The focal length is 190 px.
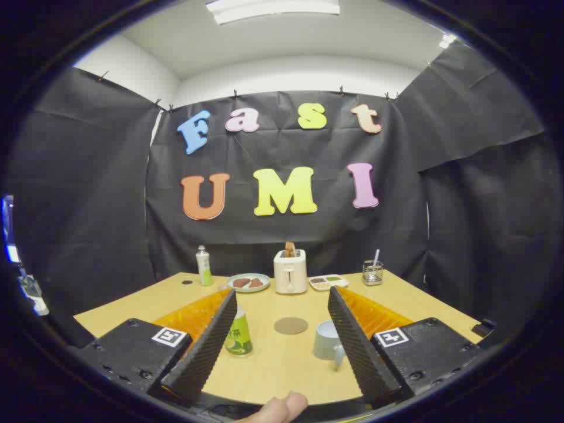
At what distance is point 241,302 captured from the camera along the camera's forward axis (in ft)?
1.924

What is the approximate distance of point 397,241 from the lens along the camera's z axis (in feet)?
3.138

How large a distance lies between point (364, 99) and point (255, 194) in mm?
1182

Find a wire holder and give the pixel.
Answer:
[372,272]

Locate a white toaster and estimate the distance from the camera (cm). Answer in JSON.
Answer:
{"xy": [289, 271], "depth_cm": 67.0}

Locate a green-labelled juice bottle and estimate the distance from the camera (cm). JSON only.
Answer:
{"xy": [239, 336], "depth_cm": 27.6}

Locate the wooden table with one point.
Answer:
(269, 367)

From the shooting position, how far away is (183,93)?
122.7 centimetres

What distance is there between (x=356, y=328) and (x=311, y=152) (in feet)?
3.687

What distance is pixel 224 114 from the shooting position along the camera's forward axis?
44.37 inches

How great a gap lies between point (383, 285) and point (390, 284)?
33 millimetres

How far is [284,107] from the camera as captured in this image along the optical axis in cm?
112.3

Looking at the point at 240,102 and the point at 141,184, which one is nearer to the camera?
the point at 141,184

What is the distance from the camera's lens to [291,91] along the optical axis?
1138 mm

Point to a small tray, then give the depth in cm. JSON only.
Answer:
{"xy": [328, 282], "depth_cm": 74.2}

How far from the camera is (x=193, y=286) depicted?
2.368 ft

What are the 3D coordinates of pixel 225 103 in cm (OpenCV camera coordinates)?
(-42.3, -92.9, 114.3)

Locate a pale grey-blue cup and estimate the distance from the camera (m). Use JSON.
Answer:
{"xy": [327, 339], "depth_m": 0.257}

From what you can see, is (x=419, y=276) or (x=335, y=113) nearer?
(x=419, y=276)

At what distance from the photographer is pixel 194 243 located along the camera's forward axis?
1.000 m

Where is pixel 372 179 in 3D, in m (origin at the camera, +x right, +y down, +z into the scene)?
(0.532, -0.220, 1.017)

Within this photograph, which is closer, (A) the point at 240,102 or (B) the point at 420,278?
(B) the point at 420,278

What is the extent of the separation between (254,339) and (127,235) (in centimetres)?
96.0
